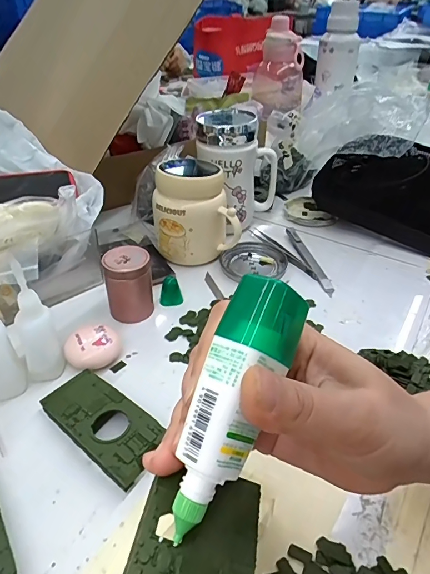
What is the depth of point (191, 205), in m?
0.439
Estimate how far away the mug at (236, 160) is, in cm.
52.7
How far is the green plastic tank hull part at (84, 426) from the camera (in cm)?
30.6
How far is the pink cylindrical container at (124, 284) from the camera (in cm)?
40.4
